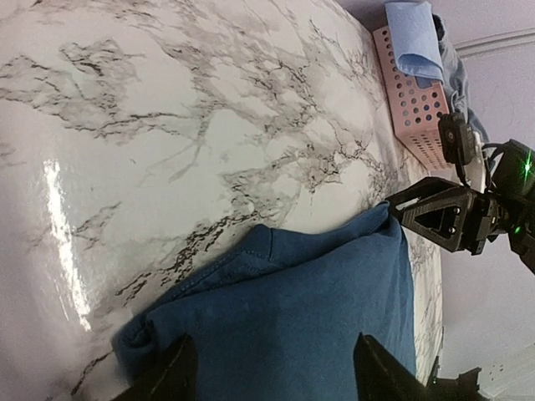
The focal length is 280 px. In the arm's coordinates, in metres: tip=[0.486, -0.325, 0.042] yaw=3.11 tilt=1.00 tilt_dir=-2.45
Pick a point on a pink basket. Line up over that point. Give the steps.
Pink basket: at (416, 109)
Where the gripper would land: (231, 339)
Gap right in the picture: about 0.284 m
Gap up in the picture: about 0.218 m
Picture right, in the arm's axes = (cos(yaw), sin(yaw)) = (cos(3.11), sin(3.11)) = (-1.000, 0.032)
Picture up, in the arm's axes = (-sin(yaw), cos(yaw)) = (-0.032, -1.000)
Move = gap right * picture right + gap up * picture up = 0.284 * (-1.000, 0.032) + 0.218 * (-0.032, -1.000) = (-0.291, -0.209) m
New position = tip + move = (0.486, -0.325) + (-0.291, -0.209) = (0.195, -0.534) m
Length of the move = sqrt((-0.291)^2 + (-0.209)^2) = 0.358 m
Already lined up (within 0.02 m)? 0.358 >= 0.02, so no
